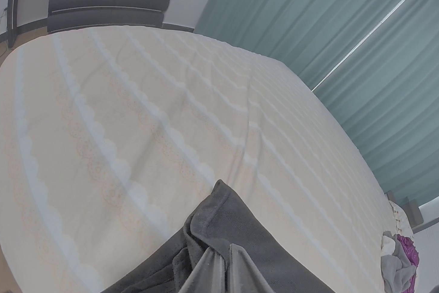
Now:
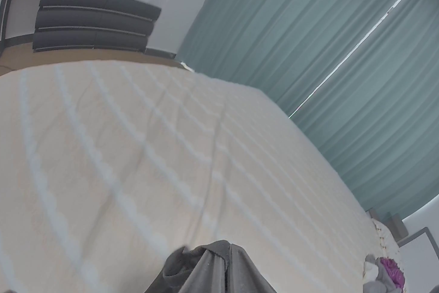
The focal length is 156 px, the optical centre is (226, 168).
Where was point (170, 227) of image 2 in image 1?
[215, 160]
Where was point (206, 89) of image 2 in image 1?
[233, 55]
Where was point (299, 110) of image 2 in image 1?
[320, 85]
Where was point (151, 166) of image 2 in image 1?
[194, 108]
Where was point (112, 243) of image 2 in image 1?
[161, 168]
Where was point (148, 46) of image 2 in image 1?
[164, 21]
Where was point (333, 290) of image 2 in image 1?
[356, 252]
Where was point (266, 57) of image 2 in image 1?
[287, 31]
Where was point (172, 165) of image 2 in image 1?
[212, 110]
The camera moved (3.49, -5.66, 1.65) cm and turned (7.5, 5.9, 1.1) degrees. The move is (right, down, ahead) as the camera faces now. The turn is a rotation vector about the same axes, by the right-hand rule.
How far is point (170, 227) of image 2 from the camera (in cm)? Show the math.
In image 1: (215, 160)
Lens distortion: too large to triangulate
Estimated depth ≈ 17.9 cm
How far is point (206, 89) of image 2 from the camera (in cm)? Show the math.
In image 1: (233, 55)
Lens distortion: too large to triangulate
Estimated depth ≈ 52.1 cm
